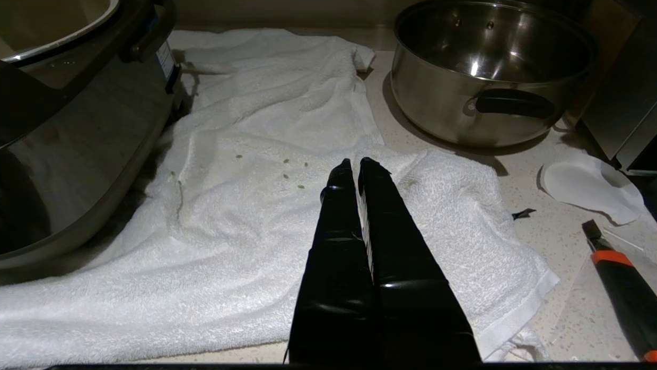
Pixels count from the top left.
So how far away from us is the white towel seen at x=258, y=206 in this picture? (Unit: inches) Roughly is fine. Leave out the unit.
15
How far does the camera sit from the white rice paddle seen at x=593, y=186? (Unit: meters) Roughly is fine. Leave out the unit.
0.40
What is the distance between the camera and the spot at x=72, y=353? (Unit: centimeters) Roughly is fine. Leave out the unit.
28
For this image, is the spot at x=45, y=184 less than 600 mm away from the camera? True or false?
True
